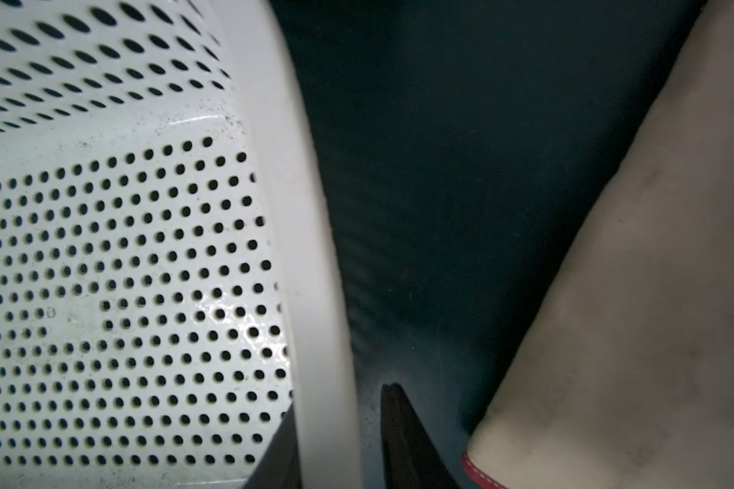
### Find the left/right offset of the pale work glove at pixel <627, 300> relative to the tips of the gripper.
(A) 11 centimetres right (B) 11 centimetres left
A

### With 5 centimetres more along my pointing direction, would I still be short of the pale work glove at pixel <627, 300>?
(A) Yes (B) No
B

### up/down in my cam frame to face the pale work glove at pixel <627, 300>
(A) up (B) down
A

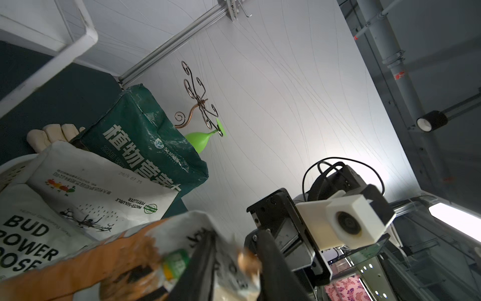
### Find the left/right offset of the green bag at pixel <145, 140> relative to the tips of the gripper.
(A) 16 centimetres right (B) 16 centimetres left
B

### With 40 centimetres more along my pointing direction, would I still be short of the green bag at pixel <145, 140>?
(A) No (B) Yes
A

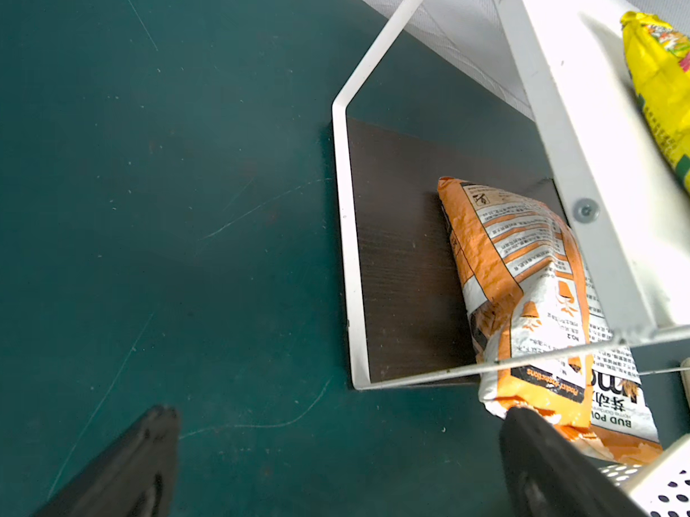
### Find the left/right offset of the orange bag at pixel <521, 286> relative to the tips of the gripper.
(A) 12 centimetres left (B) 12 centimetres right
B

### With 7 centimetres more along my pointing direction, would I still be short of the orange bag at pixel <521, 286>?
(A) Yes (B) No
A

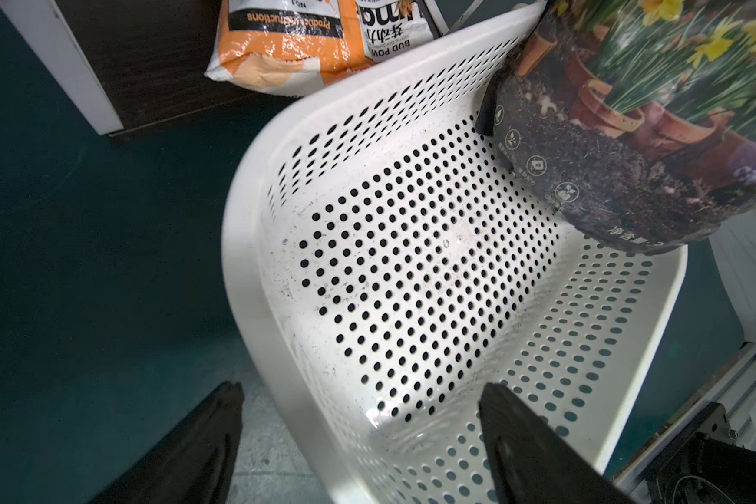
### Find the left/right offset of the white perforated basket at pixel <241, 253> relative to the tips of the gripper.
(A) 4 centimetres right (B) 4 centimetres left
B

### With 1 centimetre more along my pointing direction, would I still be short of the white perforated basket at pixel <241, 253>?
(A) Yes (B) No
A

